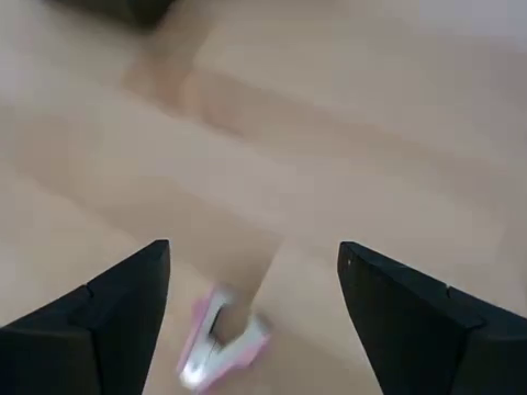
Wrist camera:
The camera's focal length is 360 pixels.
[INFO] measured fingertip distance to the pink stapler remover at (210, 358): 0.117 m.
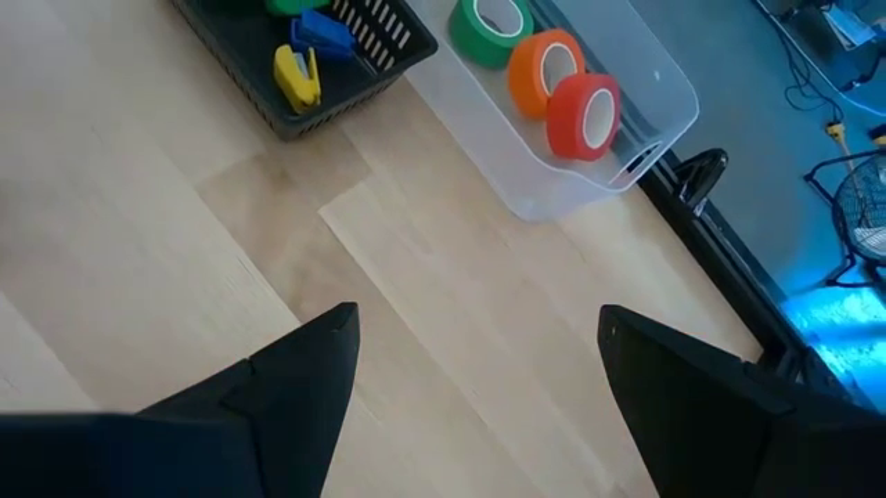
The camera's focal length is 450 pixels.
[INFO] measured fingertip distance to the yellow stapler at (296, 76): 0.225 m.
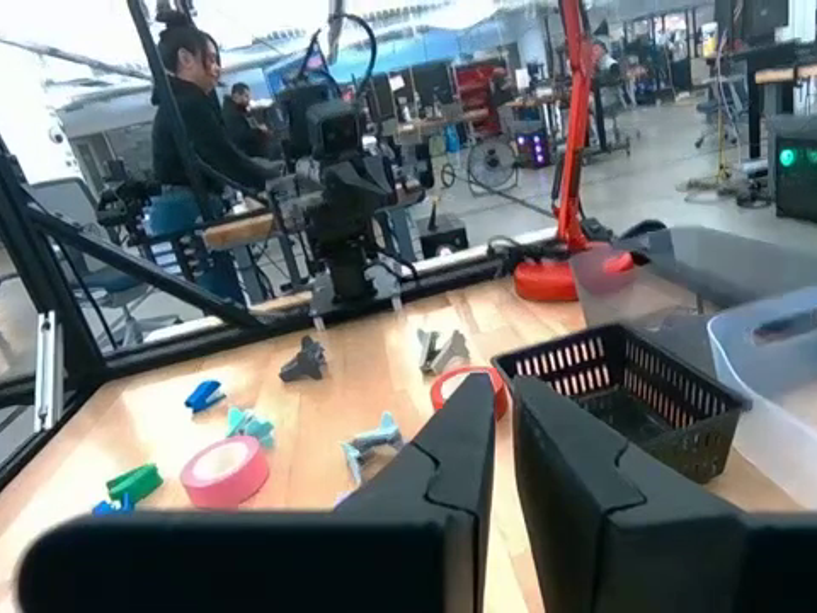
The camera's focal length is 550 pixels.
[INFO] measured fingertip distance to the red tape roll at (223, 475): 0.371 m.
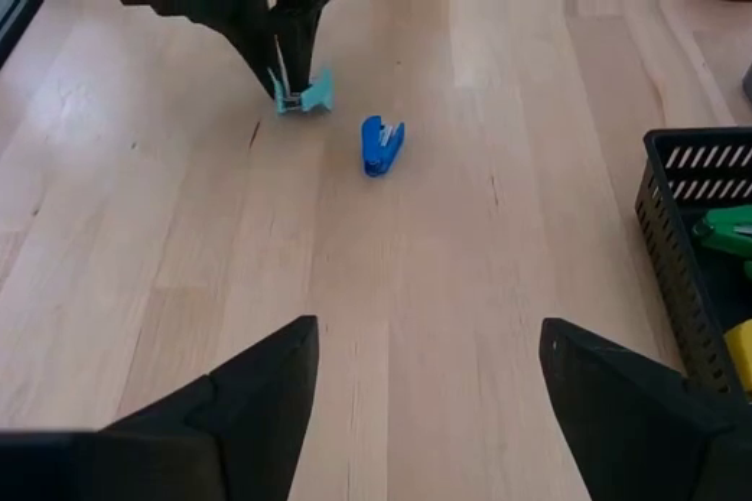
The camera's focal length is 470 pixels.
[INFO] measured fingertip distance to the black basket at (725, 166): 0.240 m.
